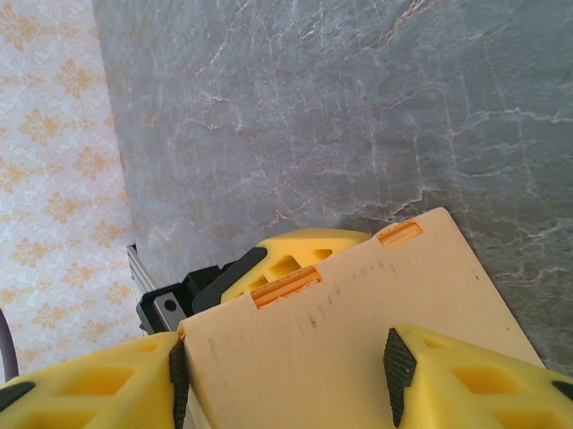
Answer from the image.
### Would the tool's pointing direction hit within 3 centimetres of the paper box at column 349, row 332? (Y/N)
Y

